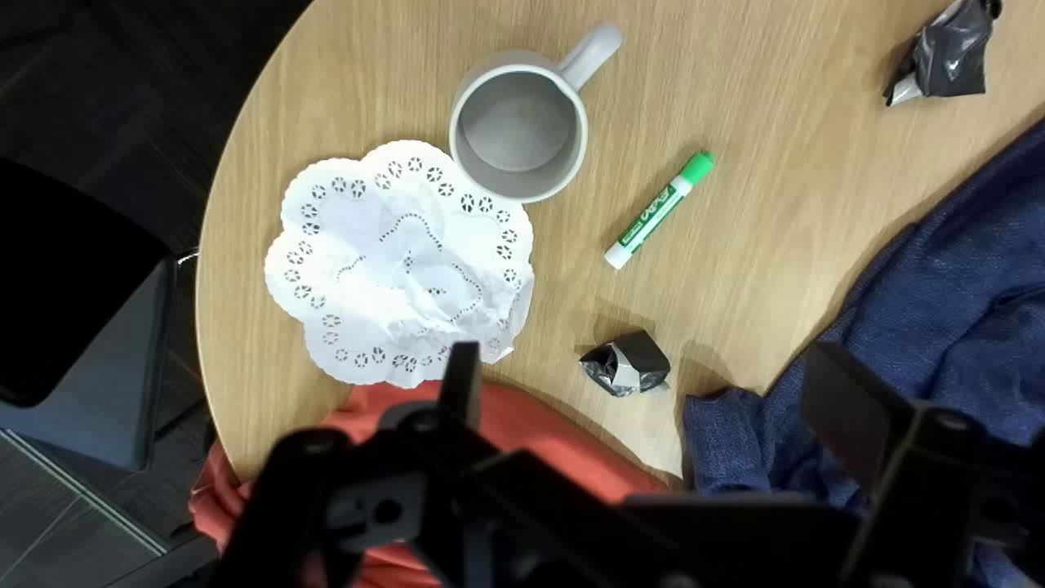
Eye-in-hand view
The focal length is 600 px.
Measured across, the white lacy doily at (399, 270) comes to 0.235 m.
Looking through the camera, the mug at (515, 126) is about 0.465 m away.
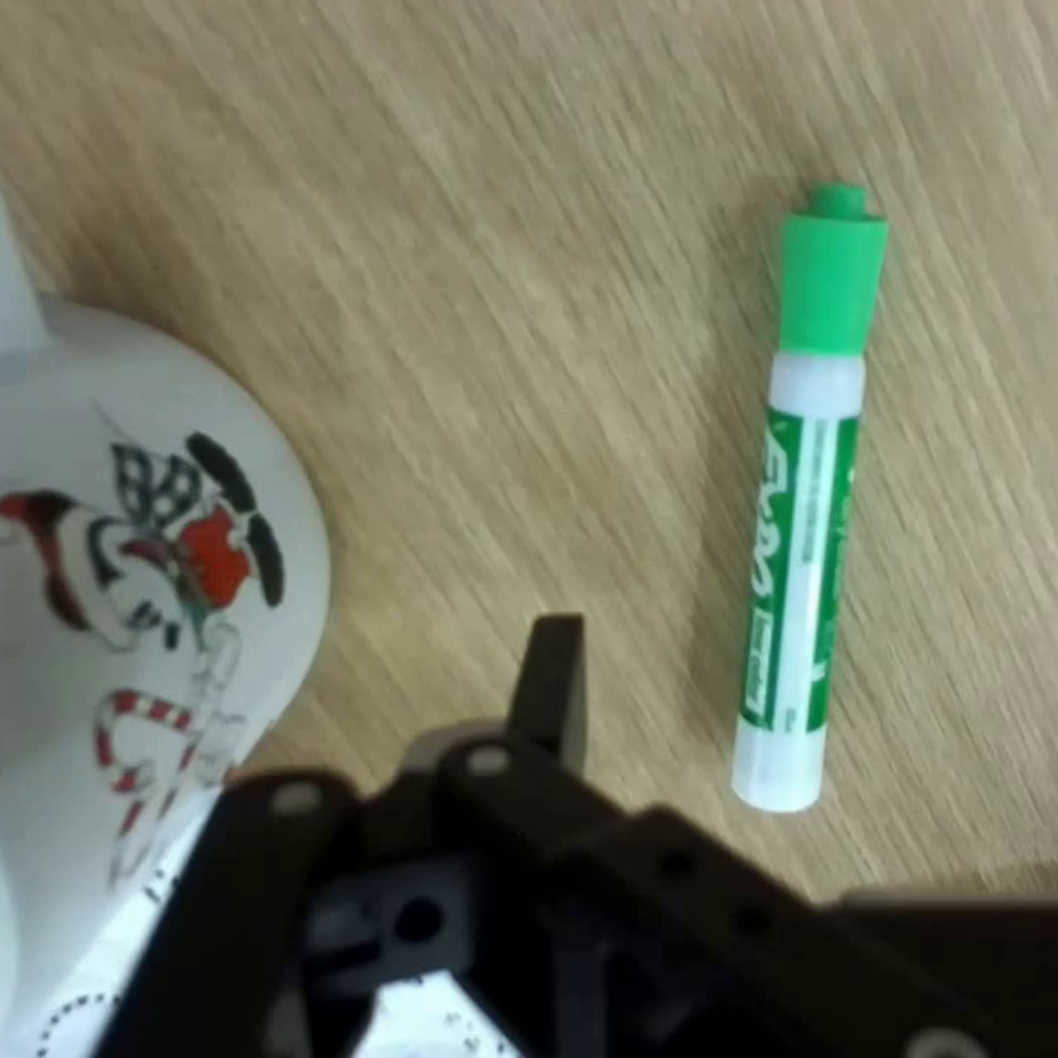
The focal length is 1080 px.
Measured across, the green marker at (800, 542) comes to 0.016 m.
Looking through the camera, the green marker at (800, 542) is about 0.184 m away.
